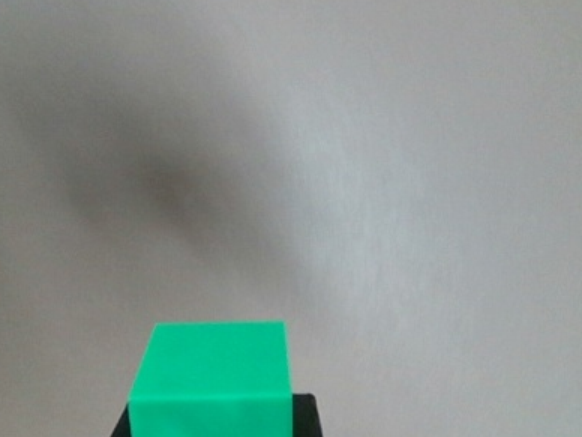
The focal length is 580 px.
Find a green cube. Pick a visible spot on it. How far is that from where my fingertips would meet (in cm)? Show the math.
Where the fingertips would meet: pixel (221, 425), depth ~ 16.4 cm
Green cube: pixel (212, 398), depth ~ 12.2 cm
Forward = object depth - fingertip depth = 12.2 - 16.4 = -4.2 cm
Right of the fingertips ~ 0.1 cm
Down from the fingertips ~ -2.1 cm
Straight-line distance = sqrt(forward**2 + right**2 + down**2) = sqrt((-4.2)**2 + 0.1**2 + (-2.1)**2) = 4.7 cm
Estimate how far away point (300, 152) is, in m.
0.302
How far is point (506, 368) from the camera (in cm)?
31.5
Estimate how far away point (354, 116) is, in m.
0.300
